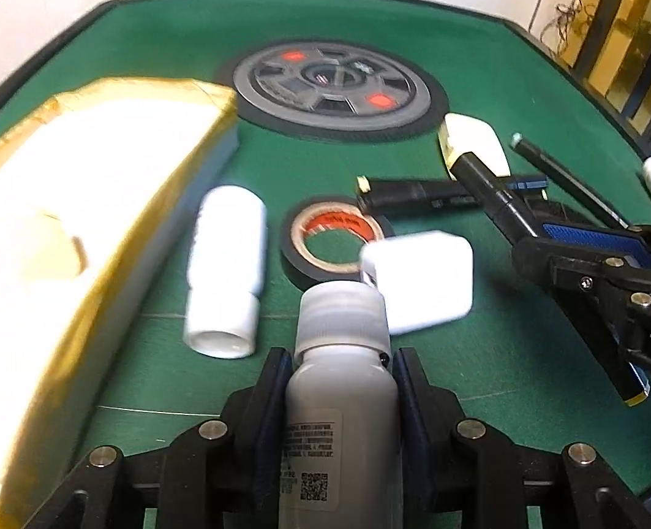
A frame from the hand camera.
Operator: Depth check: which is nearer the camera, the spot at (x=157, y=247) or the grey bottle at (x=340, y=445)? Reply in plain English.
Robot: Between the spot at (x=157, y=247) and the grey bottle at (x=340, y=445), the one that comes first in depth is the grey bottle at (x=340, y=445).
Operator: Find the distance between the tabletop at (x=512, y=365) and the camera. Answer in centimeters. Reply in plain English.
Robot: The camera is separated from the tabletop at (x=512, y=365) by 17.6 cm.
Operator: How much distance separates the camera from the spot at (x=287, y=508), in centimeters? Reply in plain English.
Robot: Measured from the camera, the spot at (x=287, y=508) is 8.3 cm away.
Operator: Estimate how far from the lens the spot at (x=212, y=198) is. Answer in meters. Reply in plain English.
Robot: In camera coordinates, the spot at (x=212, y=198) has a depth of 0.182 m.
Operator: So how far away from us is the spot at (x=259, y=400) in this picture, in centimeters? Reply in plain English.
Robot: The depth of the spot at (x=259, y=400) is 9.0 cm.
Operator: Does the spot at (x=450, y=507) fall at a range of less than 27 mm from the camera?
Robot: No
